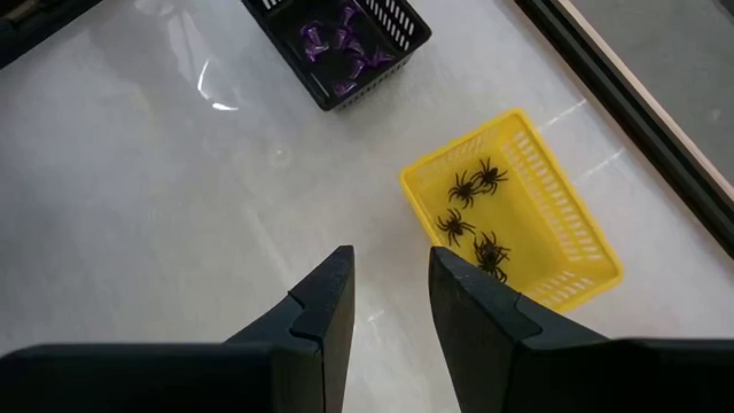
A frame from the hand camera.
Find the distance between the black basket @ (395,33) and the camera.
34.9 centimeters
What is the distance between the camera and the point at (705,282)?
31.9 centimeters
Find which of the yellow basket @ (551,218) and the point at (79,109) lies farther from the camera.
the point at (79,109)
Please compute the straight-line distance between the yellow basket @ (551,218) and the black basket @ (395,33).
21.9 centimeters
